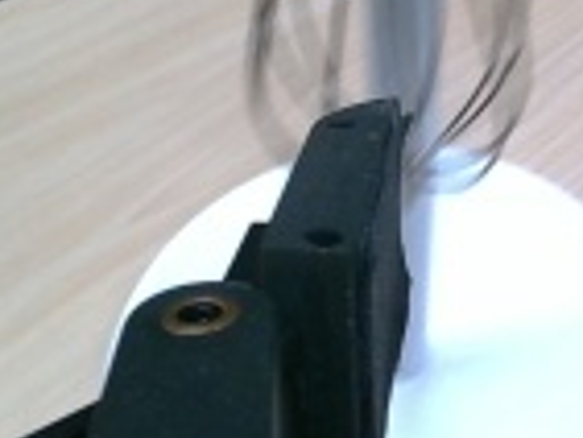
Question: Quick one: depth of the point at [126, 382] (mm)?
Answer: Depth: 69 millimetres.

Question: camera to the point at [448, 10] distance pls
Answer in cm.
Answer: Its depth is about 47.0 centimetres.

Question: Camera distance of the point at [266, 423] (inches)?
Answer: It's about 2.5 inches away.

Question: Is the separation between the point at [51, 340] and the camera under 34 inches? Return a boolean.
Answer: True

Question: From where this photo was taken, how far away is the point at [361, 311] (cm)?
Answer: Estimated at 7.9 centimetres.

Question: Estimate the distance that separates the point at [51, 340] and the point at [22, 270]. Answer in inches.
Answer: That's roughly 1.5 inches.

